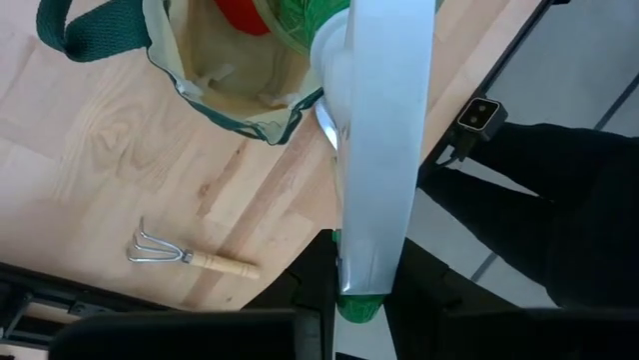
The extra depth of the surface at <275, 200> over the surface at <356, 308> is 30.5 cm.
Comparing the surface at <527, 17> with the surface at <188, 223>, the nearer to the camera is the surface at <188, 223>.
The camera sees the surface at <560, 55> at a depth of 172.6 cm.
Seen from the camera, the surface at <171, 142> lies at a depth of 32.8 cm.
